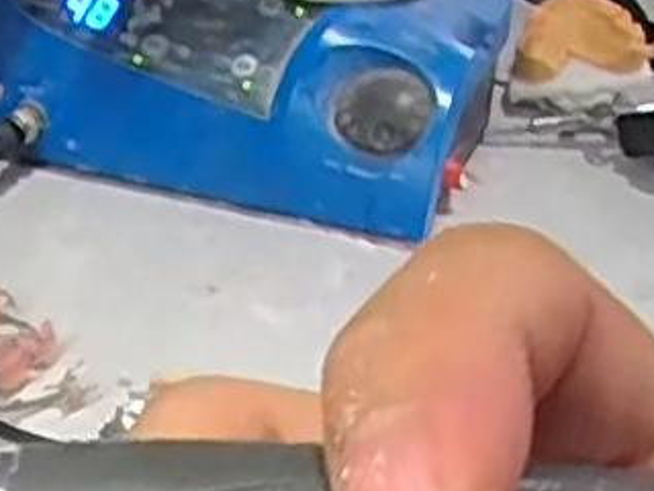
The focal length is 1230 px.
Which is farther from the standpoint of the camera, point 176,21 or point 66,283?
point 176,21

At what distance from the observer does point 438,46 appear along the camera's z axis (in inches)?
21.86

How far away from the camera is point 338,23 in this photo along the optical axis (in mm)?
558

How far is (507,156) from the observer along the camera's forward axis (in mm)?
616

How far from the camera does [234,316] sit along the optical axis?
0.48 meters

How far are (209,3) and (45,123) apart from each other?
9.2 cm

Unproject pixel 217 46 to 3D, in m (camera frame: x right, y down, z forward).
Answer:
(-0.049, -0.090, 0.559)

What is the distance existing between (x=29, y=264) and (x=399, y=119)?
0.542 ft

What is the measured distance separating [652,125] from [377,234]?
0.570 feet

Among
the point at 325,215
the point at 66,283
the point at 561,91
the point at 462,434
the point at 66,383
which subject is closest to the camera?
the point at 462,434

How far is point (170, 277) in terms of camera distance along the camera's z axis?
498mm

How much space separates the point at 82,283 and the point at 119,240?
0.129 ft

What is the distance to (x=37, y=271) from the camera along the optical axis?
488mm

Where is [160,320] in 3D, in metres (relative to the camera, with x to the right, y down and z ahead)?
(-0.063, 0.028, 0.468)

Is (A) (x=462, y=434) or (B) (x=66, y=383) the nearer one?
(A) (x=462, y=434)

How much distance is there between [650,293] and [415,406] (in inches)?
16.76

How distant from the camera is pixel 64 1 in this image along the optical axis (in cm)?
57.6

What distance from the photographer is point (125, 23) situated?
566 millimetres

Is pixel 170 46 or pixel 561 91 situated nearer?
pixel 170 46

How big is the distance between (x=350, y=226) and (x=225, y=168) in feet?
0.20

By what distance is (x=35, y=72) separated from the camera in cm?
56.4

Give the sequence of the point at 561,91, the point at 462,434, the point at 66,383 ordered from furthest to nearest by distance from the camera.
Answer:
the point at 561,91 > the point at 66,383 > the point at 462,434

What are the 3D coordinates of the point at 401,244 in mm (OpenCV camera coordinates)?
(32, 0, 522)
